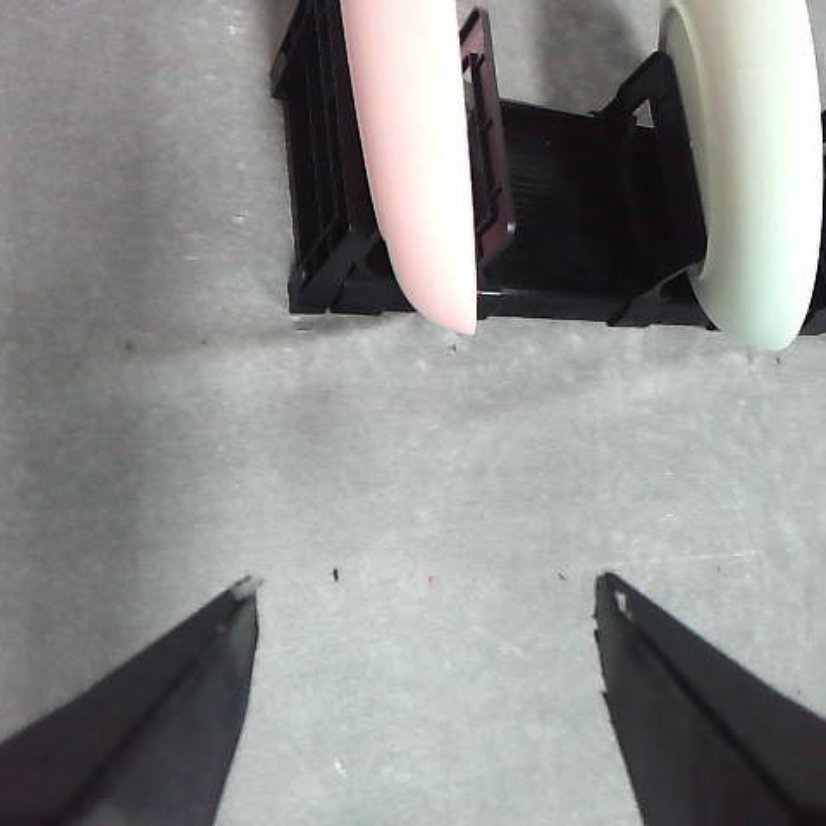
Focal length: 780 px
end effector approach offset of the rack seen at column 570, row 190	0.335 meters
sideways offset of the rack seen at column 570, row 190 from fingertips	Right by 0.076 meters
EE-frame vertical error the rack seen at column 570, row 190	Up by 0.036 meters
